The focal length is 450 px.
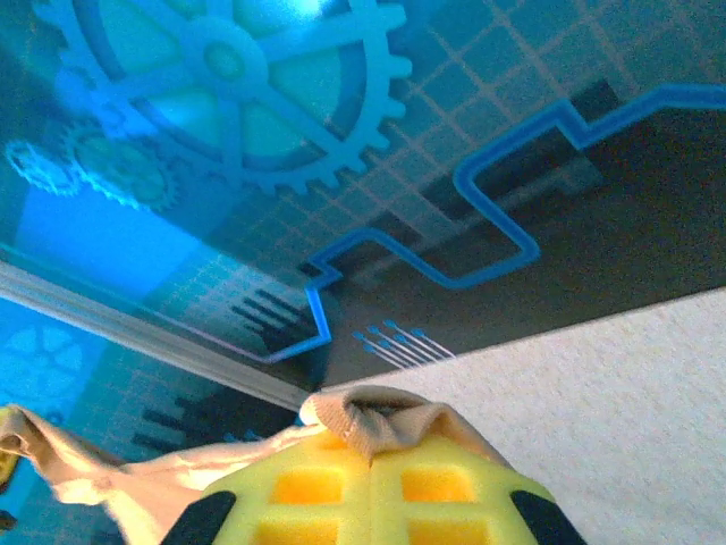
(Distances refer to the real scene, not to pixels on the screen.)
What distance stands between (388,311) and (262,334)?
259 millimetres

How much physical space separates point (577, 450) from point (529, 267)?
0.21m

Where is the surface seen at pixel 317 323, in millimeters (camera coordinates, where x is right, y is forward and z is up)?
(-73, 686, -71)

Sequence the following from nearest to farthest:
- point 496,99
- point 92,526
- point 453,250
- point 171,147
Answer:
point 496,99 < point 171,147 < point 453,250 < point 92,526

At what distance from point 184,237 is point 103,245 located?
0.14 metres

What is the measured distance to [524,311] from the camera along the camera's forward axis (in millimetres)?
552

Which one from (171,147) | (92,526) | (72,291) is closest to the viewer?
(171,147)

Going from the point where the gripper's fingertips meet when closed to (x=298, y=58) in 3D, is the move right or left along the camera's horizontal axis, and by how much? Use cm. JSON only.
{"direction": "left", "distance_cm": 5.0}

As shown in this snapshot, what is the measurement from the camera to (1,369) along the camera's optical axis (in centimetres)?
68.2

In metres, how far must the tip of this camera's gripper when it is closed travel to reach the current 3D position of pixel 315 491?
0.02

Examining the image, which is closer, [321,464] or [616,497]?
[321,464]

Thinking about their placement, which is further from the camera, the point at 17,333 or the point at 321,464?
the point at 17,333

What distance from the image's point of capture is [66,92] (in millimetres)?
395

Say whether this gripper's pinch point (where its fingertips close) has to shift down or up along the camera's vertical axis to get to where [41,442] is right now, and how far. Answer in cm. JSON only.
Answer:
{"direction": "down", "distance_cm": 11.7}

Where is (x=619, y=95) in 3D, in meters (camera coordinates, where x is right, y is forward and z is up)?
(0.177, 0.305, 0.126)

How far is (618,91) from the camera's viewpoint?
30.3cm

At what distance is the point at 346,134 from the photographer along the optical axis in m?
0.38

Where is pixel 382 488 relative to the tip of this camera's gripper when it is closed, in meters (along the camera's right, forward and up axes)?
(0.001, -0.030, 0.004)

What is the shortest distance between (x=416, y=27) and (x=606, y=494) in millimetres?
459

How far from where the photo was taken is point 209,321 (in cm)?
76.2

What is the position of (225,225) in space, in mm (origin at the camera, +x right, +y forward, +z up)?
(-163, 520, 61)

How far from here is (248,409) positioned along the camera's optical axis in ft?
3.01

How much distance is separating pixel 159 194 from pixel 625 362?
1.801ft

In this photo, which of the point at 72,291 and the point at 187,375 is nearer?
the point at 72,291

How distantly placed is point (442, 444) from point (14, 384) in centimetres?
84.0

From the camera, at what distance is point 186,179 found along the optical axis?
46.4 cm

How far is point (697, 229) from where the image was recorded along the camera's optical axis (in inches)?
15.40
